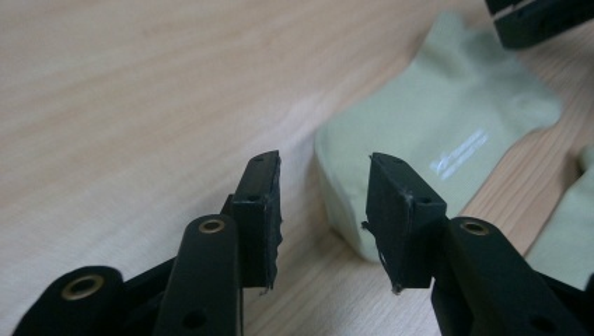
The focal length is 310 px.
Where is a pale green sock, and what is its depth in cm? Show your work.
Position in the image: (446, 116)
Endpoints: (378, 91), (474, 193)
Size in the image = √((474 − 378)² + (193 − 91)²) = 140 px
Real size ≈ 7.7 cm
Distance = focal length × real size / size in the image = 310 × 7.7 / 140 = 17.1 cm
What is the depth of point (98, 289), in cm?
5.6
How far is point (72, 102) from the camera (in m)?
0.15
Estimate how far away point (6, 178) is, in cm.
12.8
